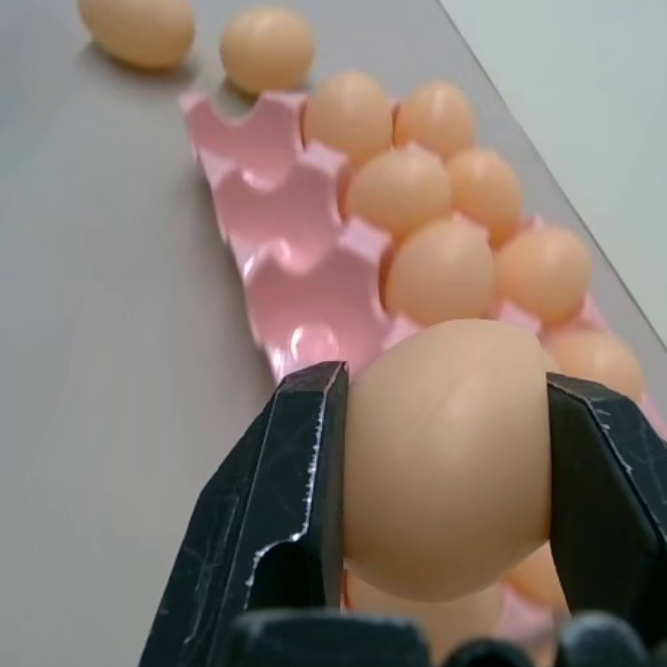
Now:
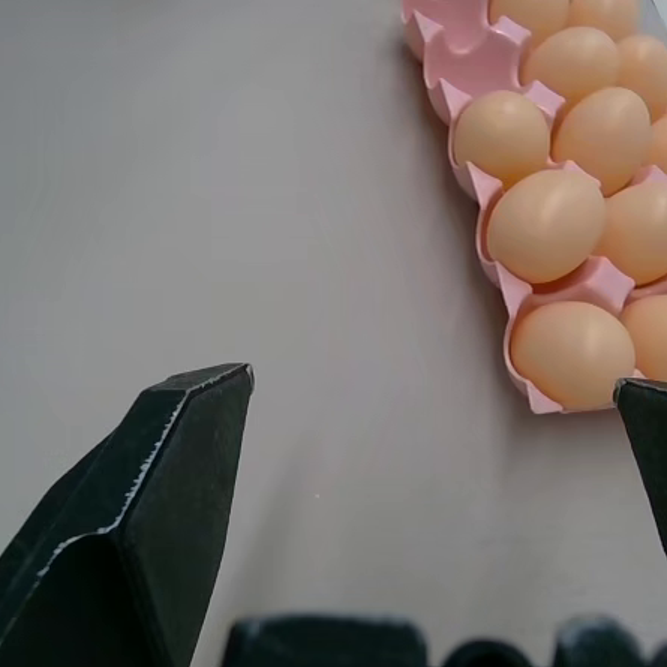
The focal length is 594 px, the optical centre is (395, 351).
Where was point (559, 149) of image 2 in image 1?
[390, 293]
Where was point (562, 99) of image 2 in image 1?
[387, 237]
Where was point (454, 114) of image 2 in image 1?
[249, 278]
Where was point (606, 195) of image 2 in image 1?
hidden
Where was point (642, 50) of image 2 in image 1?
[478, 167]
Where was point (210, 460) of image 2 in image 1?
on the gripper
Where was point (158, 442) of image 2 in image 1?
on the gripper
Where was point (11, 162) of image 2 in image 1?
out of view
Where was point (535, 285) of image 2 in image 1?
hidden
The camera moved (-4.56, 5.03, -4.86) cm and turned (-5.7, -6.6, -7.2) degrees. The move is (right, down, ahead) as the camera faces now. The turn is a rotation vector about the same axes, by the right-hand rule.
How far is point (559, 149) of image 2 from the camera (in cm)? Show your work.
In image 1: (390, 293)
Lens distortion: small
Without the rotation = (390, 293) rotated by (5.7, 6.6, 7.2) degrees = (470, 236)
Shift in x = 470 − 559 = -89 px
Pixels from centre = 470 − 395 = 75 px
Depth = (focal length × move right − pixels from centre × move ahead) ÷ shift = (594 × (-4.56) − 75 × (-4.86)) ÷ (-89) = (-2708.64 − (-364.5)) ÷ (-89) = -2344.14 ÷ (-89) = 26.3 cm
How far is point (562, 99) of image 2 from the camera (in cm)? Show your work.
In image 1: (387, 237)
Lens distortion: small
Without the rotation = (387, 237) rotated by (5.7, 6.6, 7.2) degrees = (475, 178)
Shift in x = 475 − 562 = -87 px
Pixels from centre = 475 − 395 = 80 px
Depth = (focal length × move right − pixels from centre × move ahead) ÷ shift = (594 × (-4.56) − 80 × (-4.86)) ÷ (-87) = (-2708.64 − (-388.8)) ÷ (-87) = -2319.84 ÷ (-87) = 26.7 cm
